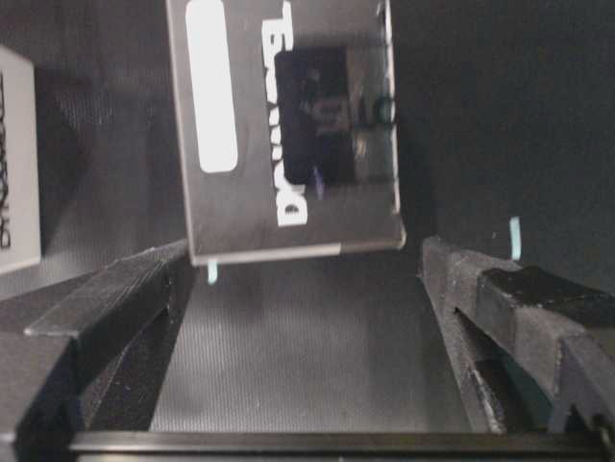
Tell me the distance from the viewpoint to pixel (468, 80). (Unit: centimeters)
19.9 cm.
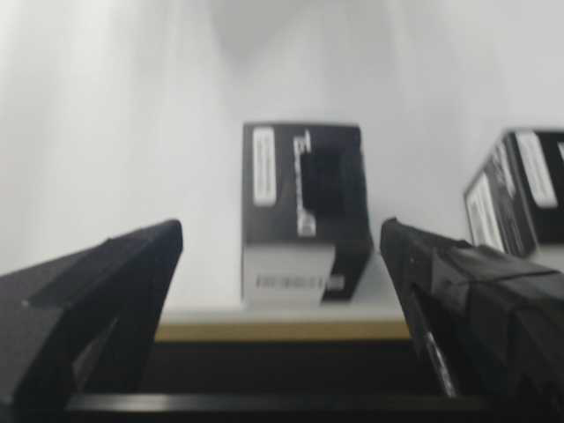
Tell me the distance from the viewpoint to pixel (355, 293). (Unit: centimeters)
26.4 cm.
